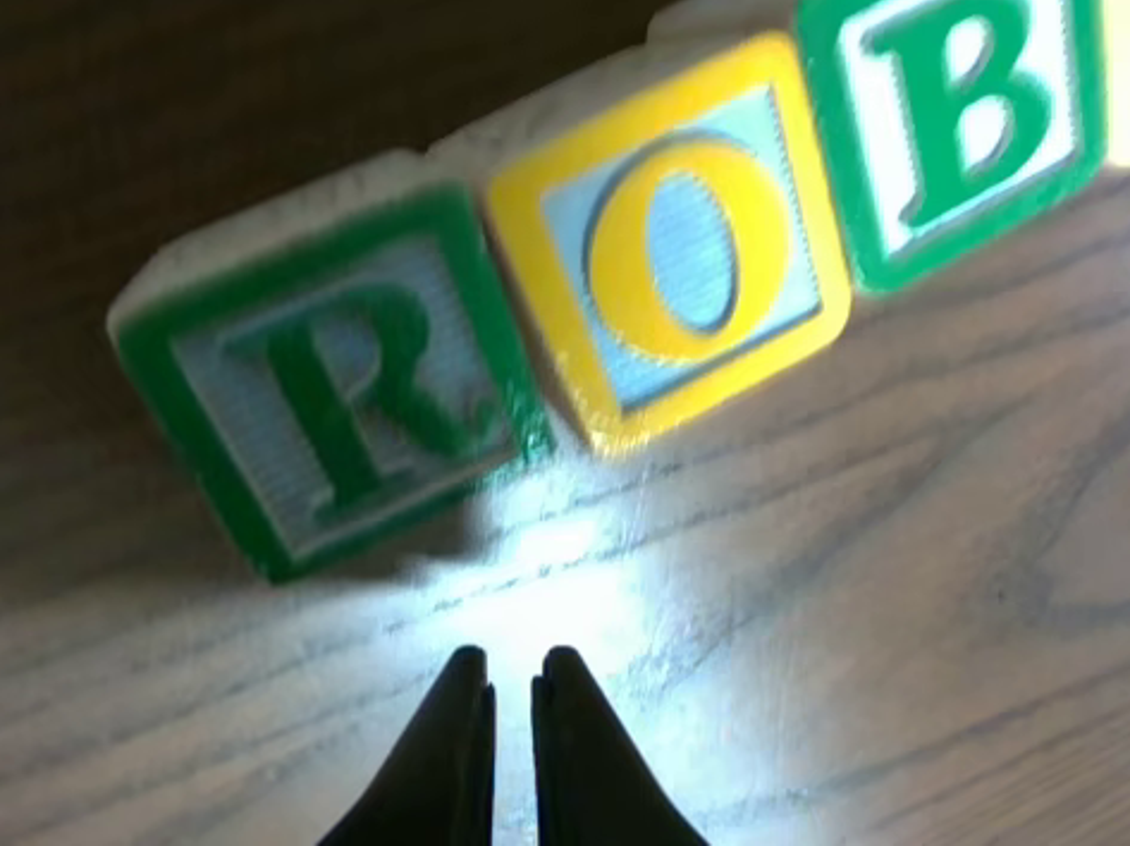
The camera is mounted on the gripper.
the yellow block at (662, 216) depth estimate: 7cm.
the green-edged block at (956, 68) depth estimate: 7cm.
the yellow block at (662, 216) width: 3cm.
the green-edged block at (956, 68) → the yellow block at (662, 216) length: 3cm.
